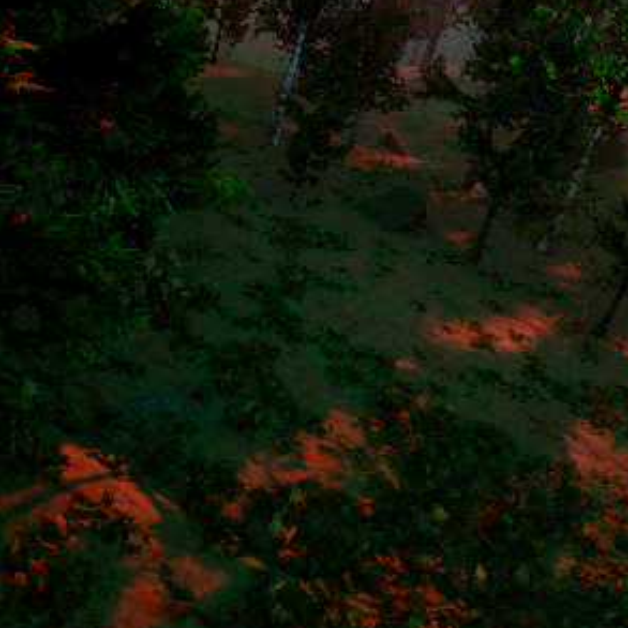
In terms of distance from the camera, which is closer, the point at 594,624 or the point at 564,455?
the point at 594,624

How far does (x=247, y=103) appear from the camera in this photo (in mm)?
41997

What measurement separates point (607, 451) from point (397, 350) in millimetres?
5109

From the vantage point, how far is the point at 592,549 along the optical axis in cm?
1261

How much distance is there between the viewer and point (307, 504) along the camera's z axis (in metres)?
11.1

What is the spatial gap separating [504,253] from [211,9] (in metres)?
30.7

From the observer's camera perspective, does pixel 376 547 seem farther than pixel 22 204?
No

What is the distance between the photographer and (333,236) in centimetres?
2458

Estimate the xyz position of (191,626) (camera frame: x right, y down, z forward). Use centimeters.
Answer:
(-137, 339, 751)

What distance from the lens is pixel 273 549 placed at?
9346 millimetres

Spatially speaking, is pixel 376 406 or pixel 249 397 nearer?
pixel 249 397

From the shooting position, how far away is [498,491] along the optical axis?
525 inches

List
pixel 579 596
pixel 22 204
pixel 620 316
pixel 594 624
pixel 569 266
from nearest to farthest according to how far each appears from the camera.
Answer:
pixel 594 624 → pixel 579 596 → pixel 22 204 → pixel 620 316 → pixel 569 266

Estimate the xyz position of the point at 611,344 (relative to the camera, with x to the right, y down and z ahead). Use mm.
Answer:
(9411, 900, 23386)

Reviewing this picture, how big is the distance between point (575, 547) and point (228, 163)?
22.1m

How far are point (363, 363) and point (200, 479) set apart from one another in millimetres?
6528

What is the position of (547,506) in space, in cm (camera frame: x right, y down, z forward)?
(422, 353, 1344)

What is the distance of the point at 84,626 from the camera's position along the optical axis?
7.05 m

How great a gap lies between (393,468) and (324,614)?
16.0 ft

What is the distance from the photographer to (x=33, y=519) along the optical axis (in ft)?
26.0

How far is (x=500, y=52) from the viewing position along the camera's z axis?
1351 inches

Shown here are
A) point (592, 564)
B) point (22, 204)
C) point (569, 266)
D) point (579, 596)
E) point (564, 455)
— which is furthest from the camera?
point (569, 266)

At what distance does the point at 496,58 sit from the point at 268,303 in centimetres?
2235
